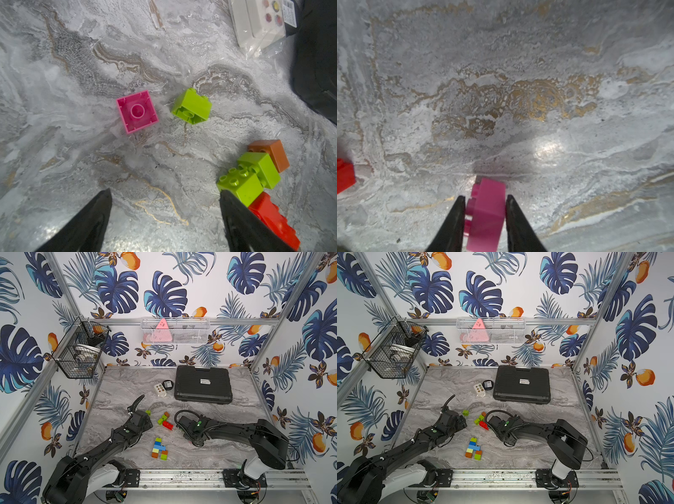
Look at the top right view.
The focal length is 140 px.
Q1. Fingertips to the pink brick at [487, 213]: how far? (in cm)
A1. about 1.5 centimeters

